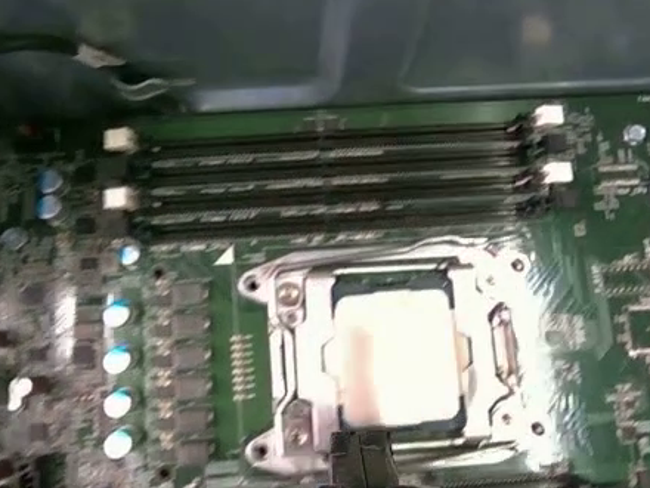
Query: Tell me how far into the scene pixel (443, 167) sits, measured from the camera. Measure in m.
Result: It's about 0.214 meters away.
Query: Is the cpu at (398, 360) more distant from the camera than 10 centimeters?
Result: yes
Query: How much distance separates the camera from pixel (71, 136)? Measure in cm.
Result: 21.2 centimeters, roughly.
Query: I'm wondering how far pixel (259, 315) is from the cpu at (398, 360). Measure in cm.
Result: About 5.0 centimeters, straight-line.
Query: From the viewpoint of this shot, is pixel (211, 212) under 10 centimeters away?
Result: no
